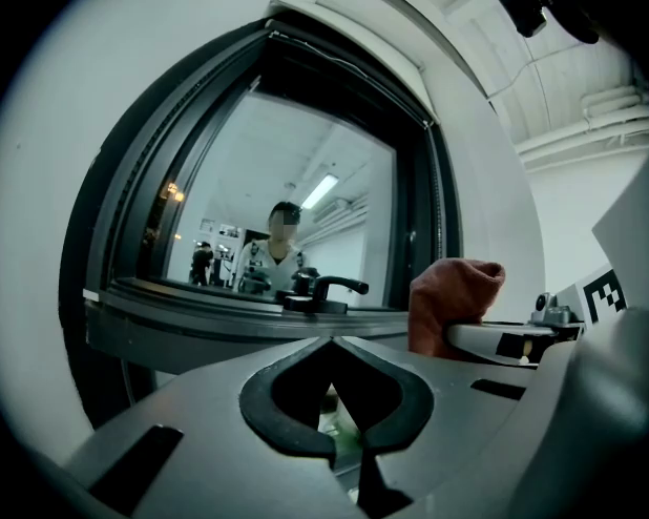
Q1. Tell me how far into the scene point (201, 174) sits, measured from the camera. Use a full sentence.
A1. From the lens, point (201, 174) is about 333 millimeters away.

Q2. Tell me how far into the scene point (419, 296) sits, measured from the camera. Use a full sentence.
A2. From the lens, point (419, 296) is about 144 millimeters away.

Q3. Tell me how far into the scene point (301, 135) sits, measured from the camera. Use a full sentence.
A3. From the lens, point (301, 135) is about 1681 millimeters away.

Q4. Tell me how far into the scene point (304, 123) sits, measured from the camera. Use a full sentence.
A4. From the lens, point (304, 123) is about 1509 millimeters away.

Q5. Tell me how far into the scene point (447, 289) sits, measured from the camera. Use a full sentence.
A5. From the lens, point (447, 289) is about 127 millimeters away.

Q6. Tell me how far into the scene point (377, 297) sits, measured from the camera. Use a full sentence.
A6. From the lens, point (377, 297) is about 595 millimeters away.

